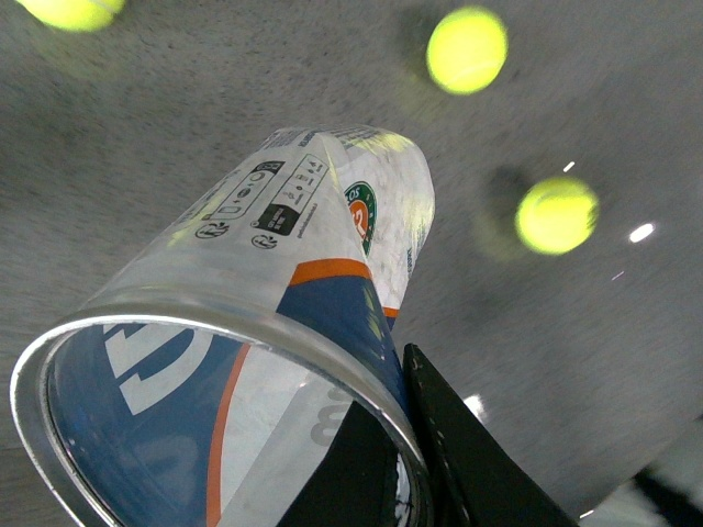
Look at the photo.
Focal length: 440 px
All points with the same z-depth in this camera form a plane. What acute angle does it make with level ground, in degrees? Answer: About 22 degrees.
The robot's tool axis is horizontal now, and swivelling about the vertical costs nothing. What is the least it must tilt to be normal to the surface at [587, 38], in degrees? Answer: About 90 degrees.
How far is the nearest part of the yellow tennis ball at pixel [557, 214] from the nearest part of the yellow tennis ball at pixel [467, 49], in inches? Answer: About 4 inches.
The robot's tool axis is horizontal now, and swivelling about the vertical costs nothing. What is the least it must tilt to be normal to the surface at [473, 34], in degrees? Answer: About 54 degrees.
